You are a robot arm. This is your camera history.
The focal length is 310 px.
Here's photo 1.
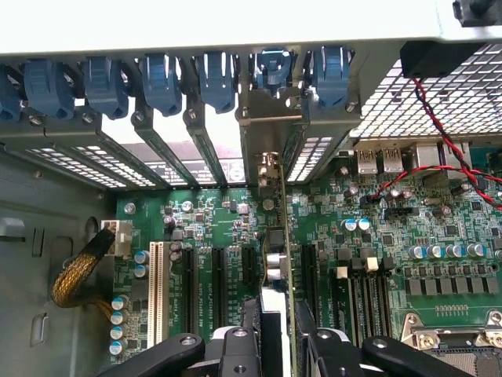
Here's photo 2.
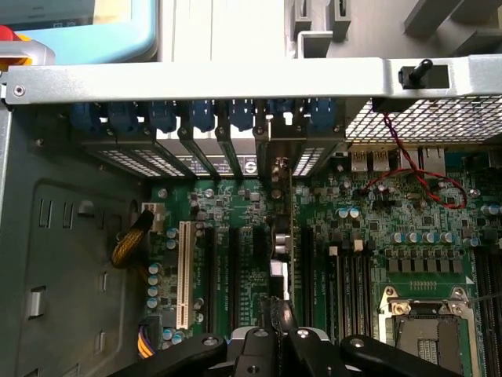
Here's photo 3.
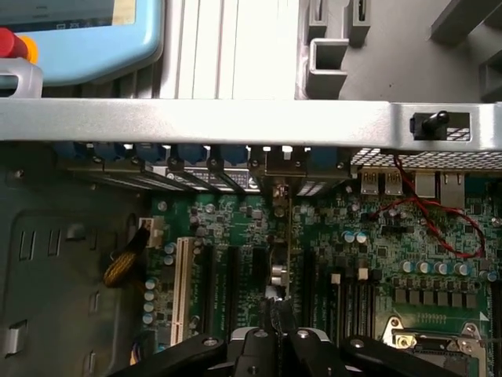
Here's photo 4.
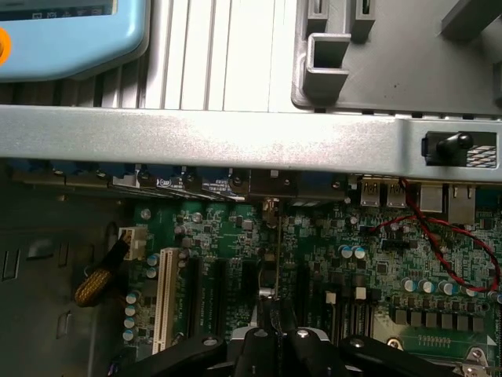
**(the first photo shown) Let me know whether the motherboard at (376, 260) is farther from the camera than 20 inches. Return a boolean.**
False

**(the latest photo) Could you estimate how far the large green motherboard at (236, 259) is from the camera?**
The large green motherboard at (236, 259) sits about 9.3 inches away.

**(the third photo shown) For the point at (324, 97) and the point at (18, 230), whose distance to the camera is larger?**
The point at (324, 97), by depth.

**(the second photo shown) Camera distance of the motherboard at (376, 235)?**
Roughly 10.2 inches.

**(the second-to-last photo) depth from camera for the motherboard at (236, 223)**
It's about 10.1 inches away.

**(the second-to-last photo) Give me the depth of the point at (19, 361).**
5.7 inches or so.

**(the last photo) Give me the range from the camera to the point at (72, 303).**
Approximately 7.5 inches.

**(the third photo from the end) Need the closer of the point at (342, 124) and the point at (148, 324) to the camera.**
The point at (342, 124) is nearer the lens.

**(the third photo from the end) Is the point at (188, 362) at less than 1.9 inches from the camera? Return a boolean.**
False

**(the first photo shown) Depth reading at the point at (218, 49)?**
3.2 inches or so.

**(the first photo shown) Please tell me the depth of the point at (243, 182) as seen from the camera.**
8.6 inches.

